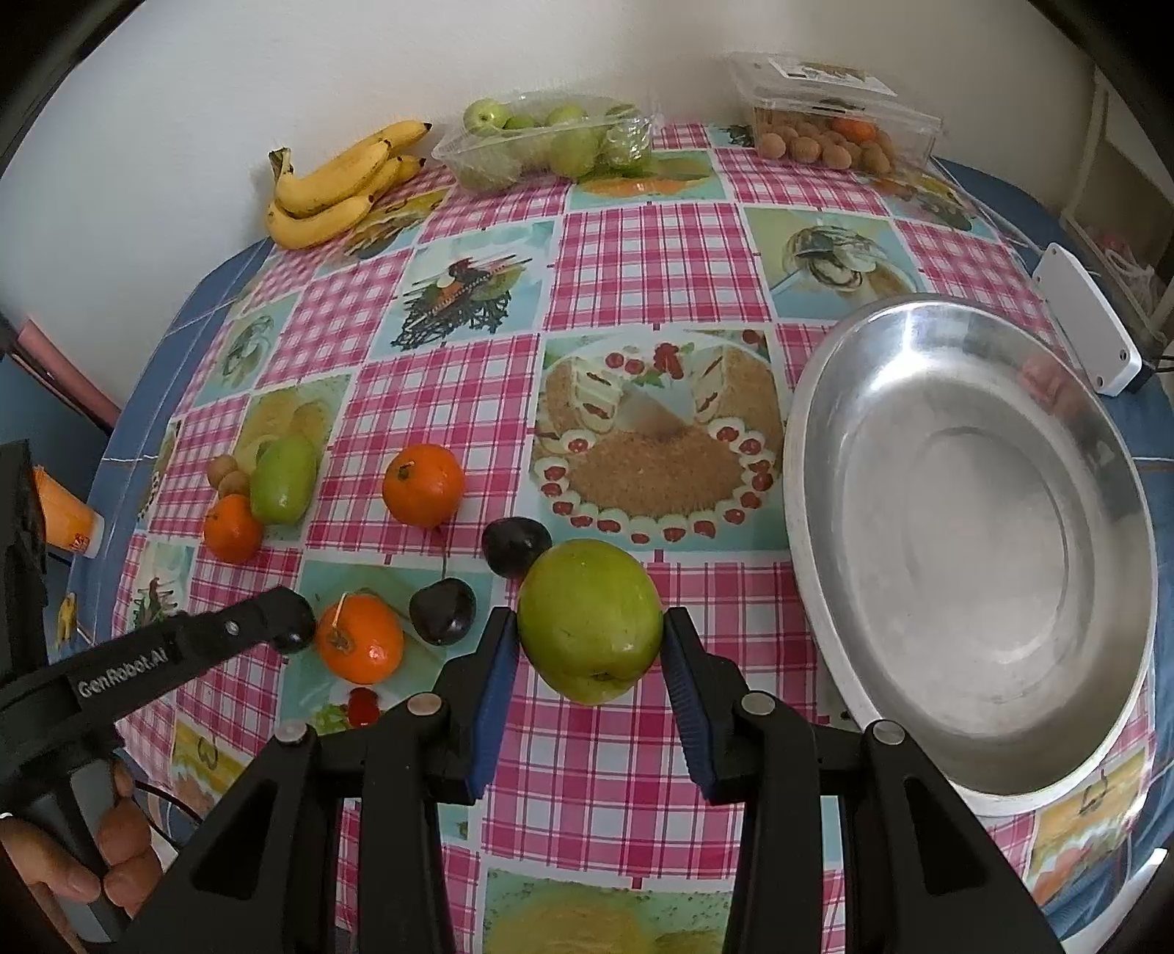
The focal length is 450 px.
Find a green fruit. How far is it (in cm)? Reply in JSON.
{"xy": [588, 604], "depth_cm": 10.4}
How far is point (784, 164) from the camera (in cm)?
26.9
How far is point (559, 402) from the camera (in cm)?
20.8
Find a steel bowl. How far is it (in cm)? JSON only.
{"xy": [968, 514], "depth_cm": 14.6}
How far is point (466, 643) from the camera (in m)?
0.171
